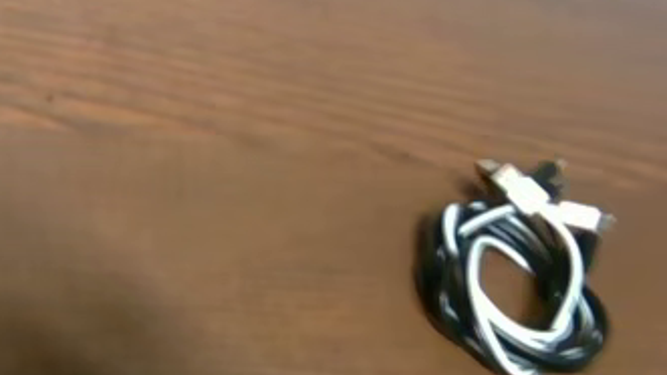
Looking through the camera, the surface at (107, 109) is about 0.314 metres away.
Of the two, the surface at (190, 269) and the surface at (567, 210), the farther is the surface at (567, 210).
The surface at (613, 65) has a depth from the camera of 0.541 metres.
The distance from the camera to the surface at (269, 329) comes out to 0.273 metres.
